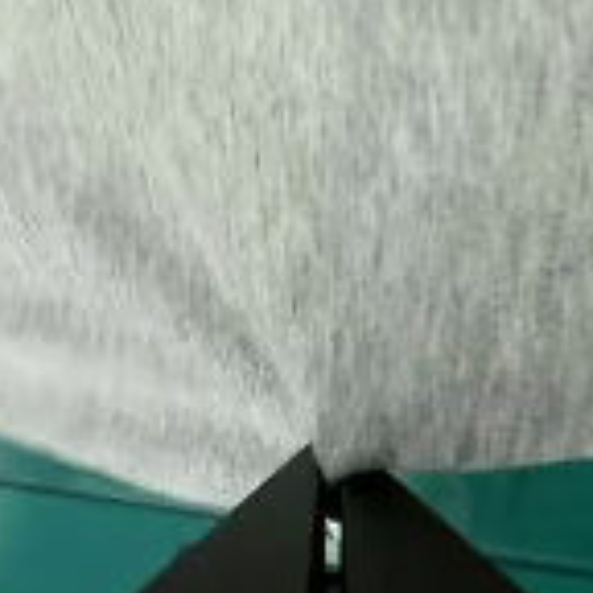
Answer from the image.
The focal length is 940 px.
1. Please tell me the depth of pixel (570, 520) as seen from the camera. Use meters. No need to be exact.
0.24 meters
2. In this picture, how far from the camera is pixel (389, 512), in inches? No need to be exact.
5 inches
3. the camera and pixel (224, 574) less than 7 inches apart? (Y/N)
Y
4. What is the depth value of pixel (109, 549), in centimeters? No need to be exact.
30 centimeters
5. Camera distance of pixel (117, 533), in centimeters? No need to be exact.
29 centimeters
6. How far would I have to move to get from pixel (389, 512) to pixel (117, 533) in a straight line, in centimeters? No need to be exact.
18 centimeters
